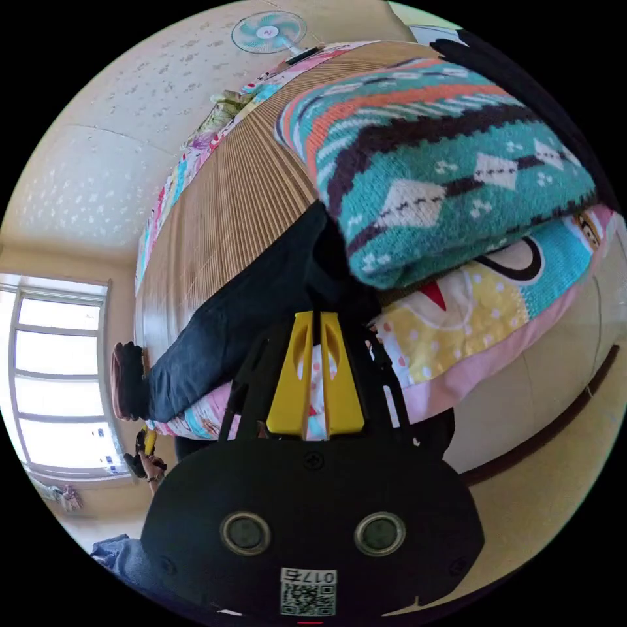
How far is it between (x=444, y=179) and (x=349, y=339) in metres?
0.112

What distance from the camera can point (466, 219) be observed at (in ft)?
0.245

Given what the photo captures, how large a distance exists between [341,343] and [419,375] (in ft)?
0.283

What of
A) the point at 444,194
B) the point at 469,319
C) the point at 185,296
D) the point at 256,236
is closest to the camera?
the point at 444,194

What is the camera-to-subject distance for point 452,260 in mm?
111

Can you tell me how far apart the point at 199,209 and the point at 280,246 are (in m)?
0.419

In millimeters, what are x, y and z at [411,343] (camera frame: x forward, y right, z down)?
(134, 76, 19)

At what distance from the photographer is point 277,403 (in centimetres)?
6.6

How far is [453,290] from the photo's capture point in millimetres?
120

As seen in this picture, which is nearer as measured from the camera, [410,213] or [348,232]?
[410,213]

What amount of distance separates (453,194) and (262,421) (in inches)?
5.83

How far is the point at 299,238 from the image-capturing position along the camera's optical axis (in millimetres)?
196

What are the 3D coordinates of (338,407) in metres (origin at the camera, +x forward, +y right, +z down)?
(0.066, 0.009, 0.034)

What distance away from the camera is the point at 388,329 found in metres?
0.145

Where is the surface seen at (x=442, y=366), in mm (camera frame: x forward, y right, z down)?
(122, 100, 37)

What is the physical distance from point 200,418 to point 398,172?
19.14 inches

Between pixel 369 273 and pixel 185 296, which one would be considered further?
pixel 185 296

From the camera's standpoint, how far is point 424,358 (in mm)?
128

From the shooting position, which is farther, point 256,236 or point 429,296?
point 256,236

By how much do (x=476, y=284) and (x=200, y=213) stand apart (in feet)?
1.933

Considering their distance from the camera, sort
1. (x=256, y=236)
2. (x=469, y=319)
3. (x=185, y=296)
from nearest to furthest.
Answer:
(x=469, y=319)
(x=256, y=236)
(x=185, y=296)

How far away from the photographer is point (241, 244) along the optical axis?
10.48 inches

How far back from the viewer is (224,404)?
25.2 centimetres
